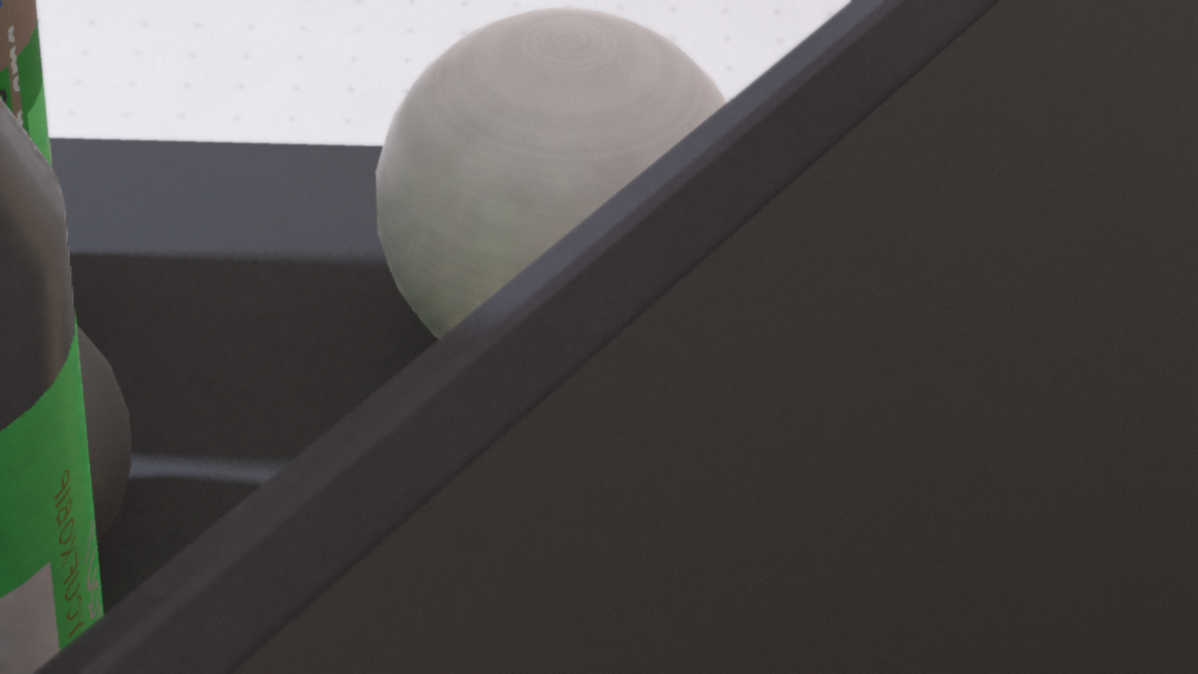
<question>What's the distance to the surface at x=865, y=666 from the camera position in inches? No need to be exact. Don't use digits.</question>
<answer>Fourteen inches.</answer>
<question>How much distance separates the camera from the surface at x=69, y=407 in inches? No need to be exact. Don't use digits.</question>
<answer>Seventeen inches.</answer>
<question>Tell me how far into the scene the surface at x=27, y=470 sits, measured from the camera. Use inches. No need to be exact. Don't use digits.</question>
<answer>Sixteen inches.</answer>
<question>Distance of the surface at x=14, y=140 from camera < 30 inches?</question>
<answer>Yes.</answer>
